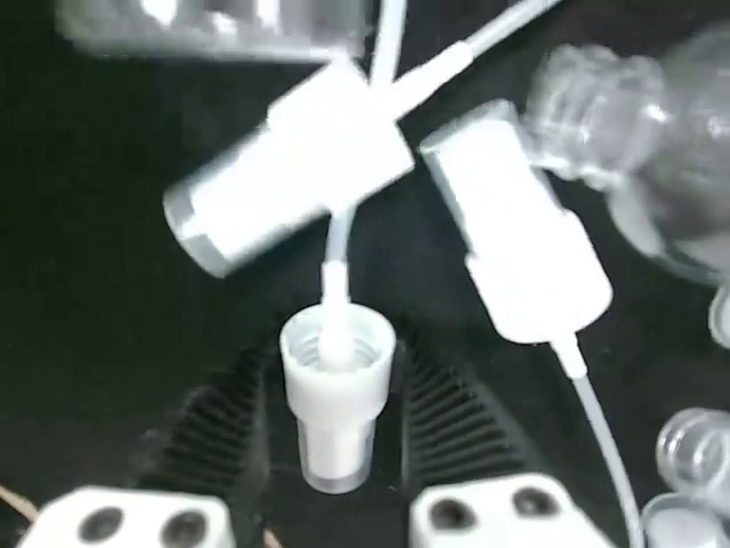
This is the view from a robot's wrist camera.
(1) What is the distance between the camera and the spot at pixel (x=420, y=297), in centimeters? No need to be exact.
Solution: 12 centimeters
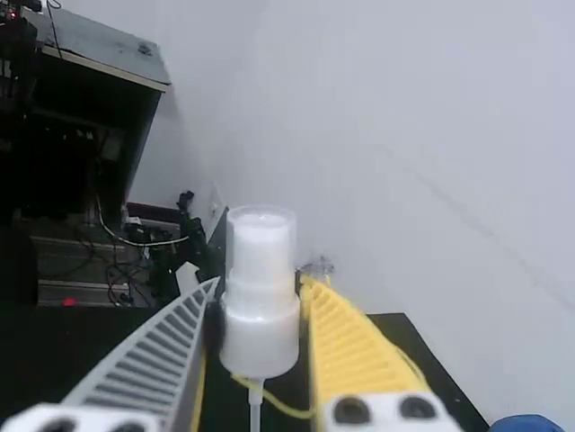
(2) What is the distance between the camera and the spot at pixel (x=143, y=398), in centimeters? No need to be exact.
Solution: 8 centimeters
